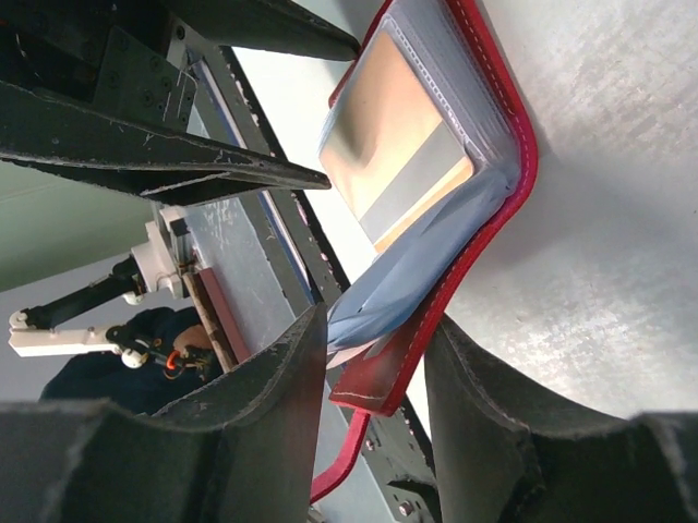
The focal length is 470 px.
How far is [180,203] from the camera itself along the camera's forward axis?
0.723 feet

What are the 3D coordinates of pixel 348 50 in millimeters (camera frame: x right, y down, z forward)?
(0, -86, 190)

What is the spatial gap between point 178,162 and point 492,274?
4.76 inches

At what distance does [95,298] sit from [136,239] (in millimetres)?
1188

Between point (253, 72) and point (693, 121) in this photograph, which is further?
point (253, 72)

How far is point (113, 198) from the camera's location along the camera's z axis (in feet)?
5.90

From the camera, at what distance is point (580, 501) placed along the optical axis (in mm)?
42

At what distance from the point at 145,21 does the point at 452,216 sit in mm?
162

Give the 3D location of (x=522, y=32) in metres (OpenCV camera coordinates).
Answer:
(0.048, -0.064, 0.127)

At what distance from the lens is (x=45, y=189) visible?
61.89 inches

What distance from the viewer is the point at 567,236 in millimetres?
138

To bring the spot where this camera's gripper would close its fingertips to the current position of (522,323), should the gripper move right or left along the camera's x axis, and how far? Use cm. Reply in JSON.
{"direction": "right", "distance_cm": 5.6}

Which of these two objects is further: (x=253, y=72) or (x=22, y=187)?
(x=22, y=187)

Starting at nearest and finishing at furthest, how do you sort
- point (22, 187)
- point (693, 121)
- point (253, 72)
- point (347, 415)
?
point (693, 121) → point (253, 72) → point (347, 415) → point (22, 187)

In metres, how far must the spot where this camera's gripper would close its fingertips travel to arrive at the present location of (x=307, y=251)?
0.20

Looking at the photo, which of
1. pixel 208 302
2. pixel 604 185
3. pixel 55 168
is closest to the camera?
pixel 604 185

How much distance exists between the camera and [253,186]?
0.684ft

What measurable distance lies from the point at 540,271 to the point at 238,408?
0.377ft

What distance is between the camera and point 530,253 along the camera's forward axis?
0.505 ft

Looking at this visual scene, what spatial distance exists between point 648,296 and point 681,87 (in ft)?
0.18

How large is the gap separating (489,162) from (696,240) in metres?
0.06

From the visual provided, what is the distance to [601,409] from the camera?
0.496 ft

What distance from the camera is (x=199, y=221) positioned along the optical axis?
69.5 cm

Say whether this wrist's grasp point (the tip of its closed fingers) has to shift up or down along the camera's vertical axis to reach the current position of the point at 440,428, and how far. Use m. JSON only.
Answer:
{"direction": "down", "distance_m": 0.021}

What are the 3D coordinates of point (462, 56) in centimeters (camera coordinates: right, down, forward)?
(3.4, -6.1, 13.8)

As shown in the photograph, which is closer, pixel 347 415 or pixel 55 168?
pixel 55 168

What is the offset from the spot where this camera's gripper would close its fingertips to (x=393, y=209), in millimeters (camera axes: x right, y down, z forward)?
(10, -38, 37)
